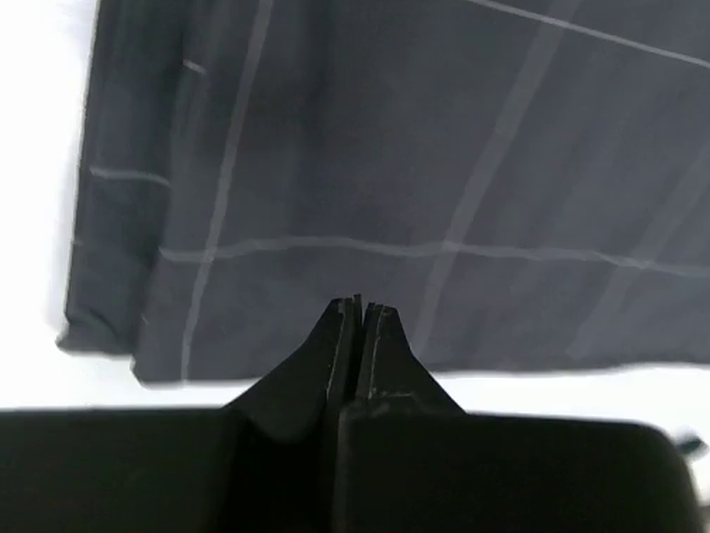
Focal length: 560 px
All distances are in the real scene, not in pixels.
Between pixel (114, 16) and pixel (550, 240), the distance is one hundred seventy-two millimetres.
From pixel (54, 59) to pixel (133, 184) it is thirty-seven millimetres.
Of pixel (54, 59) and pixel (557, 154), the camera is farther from pixel (557, 154).
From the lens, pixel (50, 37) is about one hundred thirty-two millimetres away.
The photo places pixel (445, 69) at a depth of one hundred sixty-one millimetres.
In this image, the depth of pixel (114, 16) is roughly one hundred thirty-two millimetres.
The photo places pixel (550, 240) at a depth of two hundred twenty-three millimetres.
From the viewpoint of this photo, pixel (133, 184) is one hundred sixty-one millimetres away.
